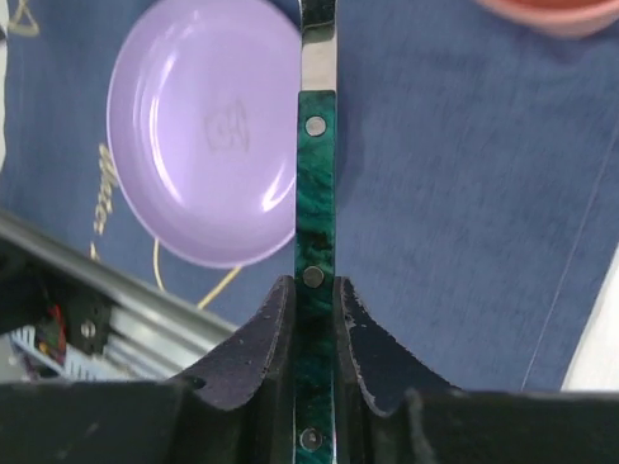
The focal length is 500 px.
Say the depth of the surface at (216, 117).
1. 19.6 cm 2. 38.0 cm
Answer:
2
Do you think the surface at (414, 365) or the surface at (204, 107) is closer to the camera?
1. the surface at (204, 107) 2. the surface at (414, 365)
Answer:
2
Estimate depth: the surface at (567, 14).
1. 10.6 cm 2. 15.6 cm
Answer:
2
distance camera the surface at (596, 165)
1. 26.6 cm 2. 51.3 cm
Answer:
1
